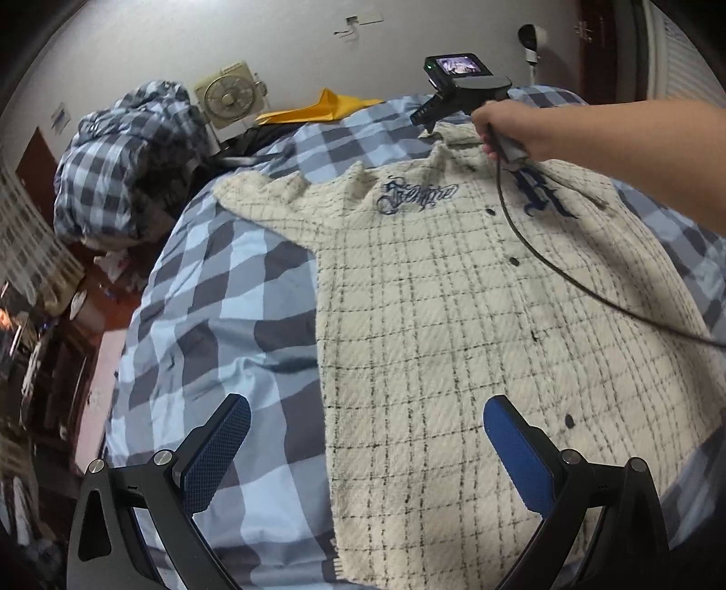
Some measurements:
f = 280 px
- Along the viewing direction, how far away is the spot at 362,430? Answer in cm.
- 24.8 cm.
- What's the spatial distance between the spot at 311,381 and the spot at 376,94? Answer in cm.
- 212.8 cm.
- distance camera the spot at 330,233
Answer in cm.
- 41.3 cm.
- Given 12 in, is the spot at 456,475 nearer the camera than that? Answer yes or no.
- Yes.
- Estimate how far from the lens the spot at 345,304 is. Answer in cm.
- 32.8 cm.
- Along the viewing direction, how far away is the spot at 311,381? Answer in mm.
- 299 mm.
